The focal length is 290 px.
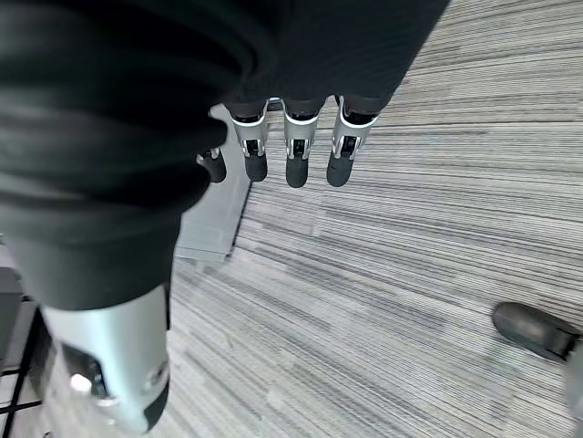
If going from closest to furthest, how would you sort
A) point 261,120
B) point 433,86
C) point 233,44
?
point 233,44 < point 261,120 < point 433,86

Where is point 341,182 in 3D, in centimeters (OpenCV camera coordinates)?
(4.3, -3.4, 19.1)

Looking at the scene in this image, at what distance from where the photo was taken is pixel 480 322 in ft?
1.621

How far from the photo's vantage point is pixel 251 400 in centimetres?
77.2

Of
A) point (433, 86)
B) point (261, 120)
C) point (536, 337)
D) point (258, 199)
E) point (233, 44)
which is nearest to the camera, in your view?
point (233, 44)

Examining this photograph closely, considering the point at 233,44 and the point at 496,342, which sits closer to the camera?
the point at 233,44

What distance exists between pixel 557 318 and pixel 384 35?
22.26 inches

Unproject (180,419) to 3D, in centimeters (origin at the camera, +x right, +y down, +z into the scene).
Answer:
(-31.2, 60.8, 94.7)

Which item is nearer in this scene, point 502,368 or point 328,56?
point 328,56

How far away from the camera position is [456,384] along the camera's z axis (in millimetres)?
503

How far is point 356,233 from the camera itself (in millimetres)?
655

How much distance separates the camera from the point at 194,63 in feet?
0.164

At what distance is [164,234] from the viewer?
61mm

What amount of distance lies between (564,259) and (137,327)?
1.976 ft

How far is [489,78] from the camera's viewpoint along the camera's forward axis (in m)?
0.531

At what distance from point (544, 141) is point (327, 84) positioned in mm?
586

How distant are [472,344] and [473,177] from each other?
296 mm

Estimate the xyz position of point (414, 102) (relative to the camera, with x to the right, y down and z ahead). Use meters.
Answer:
(0.295, -0.278, 0.614)

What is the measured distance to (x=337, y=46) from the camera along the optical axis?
0.068m

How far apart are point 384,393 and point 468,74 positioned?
25.32 inches

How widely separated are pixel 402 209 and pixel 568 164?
25.7 cm

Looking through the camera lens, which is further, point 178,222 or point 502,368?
point 502,368

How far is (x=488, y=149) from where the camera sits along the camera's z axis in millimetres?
519
